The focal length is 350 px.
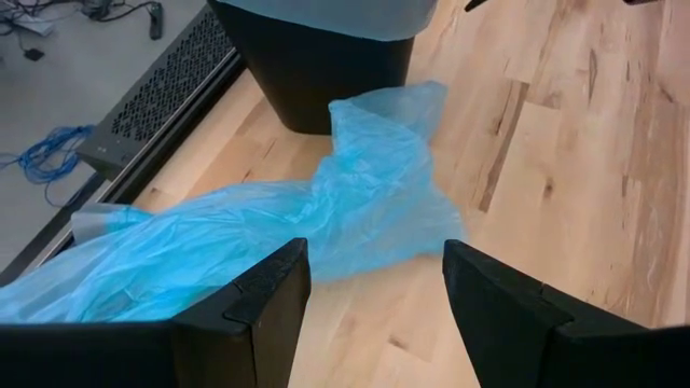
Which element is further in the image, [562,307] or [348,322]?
[348,322]

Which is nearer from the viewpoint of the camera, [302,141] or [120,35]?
[302,141]

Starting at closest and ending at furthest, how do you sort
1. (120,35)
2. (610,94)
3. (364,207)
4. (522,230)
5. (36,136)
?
(364,207) < (522,230) < (610,94) < (36,136) < (120,35)

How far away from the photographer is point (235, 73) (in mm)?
475

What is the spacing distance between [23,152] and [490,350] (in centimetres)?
201.2

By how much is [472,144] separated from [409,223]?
153 mm

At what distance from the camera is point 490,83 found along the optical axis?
17.23 inches

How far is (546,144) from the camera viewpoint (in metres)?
0.389

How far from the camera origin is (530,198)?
0.359 meters

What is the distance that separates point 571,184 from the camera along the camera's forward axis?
14.29 inches

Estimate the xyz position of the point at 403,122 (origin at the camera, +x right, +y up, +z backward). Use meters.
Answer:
(0.053, 0.071, -0.329)

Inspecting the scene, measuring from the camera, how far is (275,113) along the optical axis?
0.441 meters

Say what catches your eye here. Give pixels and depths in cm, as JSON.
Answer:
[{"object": "loose bag", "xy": [268, 237], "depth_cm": 25.0}]

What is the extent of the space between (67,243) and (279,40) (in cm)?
29.4

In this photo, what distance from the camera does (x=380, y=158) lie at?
31.1 centimetres

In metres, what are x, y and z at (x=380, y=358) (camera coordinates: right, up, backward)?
(0.028, -0.139, -0.299)

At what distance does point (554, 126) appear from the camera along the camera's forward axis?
0.399 metres
